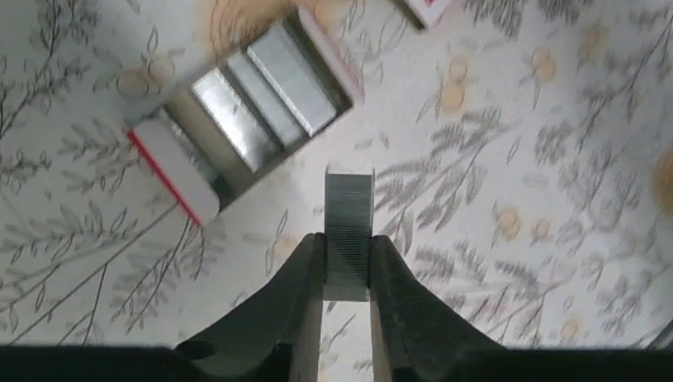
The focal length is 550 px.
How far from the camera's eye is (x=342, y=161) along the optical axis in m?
0.205

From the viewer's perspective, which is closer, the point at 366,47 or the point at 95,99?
the point at 95,99

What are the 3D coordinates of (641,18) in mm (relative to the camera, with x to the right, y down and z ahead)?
(143, -80, 245)

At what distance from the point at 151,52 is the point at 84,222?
0.194ft

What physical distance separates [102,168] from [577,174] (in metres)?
0.198

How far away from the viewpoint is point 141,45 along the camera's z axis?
0.176m

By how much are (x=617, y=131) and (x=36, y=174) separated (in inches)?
9.46

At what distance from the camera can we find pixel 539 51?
0.229 metres

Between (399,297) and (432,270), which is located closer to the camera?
(399,297)

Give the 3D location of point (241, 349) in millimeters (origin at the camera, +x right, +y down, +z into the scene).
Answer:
(-13, 21, 74)

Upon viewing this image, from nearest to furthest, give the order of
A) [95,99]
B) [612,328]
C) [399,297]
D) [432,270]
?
1. [399,297]
2. [95,99]
3. [432,270]
4. [612,328]

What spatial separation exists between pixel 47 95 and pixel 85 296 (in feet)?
0.214

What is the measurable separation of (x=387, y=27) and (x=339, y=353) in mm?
128

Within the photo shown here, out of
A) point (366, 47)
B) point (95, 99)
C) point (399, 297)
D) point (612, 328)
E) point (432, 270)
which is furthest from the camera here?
point (612, 328)

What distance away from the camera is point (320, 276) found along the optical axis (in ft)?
0.395

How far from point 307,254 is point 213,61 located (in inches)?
3.55

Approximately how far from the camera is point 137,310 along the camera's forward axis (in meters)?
0.188

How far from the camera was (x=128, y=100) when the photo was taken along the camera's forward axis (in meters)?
0.177

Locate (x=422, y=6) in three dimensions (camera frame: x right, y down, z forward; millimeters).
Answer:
(31, -67, 195)

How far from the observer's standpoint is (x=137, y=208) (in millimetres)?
183

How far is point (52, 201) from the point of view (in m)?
0.174

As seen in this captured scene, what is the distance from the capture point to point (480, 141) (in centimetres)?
22.5

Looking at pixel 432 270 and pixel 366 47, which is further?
pixel 432 270
